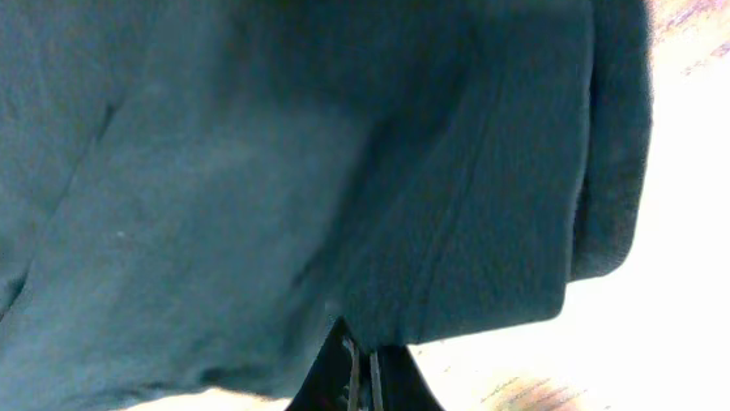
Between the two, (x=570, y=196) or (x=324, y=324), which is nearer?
(x=570, y=196)

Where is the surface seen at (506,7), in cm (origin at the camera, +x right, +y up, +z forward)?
(3.3, 4.7, 9.9)

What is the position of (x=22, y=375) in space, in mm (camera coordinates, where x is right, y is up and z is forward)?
(-168, -83, 207)

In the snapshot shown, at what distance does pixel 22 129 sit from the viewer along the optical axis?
5.88 inches

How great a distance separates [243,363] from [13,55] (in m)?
0.142

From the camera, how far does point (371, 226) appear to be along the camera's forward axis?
13.7cm

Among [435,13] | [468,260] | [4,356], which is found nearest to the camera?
[435,13]

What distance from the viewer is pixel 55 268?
17.7 centimetres

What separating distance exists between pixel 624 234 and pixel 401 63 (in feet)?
0.259

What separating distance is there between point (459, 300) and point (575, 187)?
0.166 feet

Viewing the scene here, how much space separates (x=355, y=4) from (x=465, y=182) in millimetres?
56

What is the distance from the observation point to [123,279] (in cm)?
17.2

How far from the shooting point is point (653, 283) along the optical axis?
12.3 cm

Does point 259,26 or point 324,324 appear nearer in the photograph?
point 259,26

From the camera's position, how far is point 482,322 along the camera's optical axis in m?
0.141

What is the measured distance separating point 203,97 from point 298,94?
0.031 meters

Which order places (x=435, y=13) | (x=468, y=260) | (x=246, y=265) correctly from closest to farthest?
(x=435, y=13) → (x=468, y=260) → (x=246, y=265)

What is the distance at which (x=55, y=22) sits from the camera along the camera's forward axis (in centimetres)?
12.9

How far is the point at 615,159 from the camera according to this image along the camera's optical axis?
111 mm

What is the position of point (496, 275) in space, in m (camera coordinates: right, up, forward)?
(0.041, -0.022, 0.132)

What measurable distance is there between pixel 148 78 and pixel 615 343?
170 mm

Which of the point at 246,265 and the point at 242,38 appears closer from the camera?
the point at 242,38

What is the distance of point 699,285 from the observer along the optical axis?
12.0 cm
